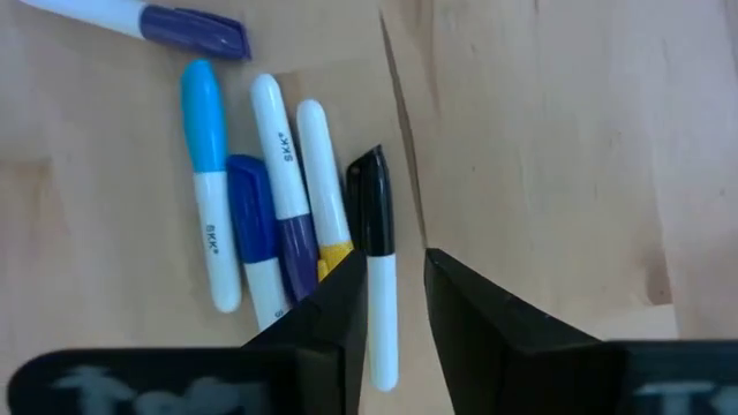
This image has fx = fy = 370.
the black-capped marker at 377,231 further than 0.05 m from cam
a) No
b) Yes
b
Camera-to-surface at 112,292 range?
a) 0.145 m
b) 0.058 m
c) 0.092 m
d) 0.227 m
a
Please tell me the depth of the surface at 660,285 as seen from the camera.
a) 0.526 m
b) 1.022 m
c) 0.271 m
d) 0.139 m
d
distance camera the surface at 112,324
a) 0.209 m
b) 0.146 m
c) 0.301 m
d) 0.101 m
b
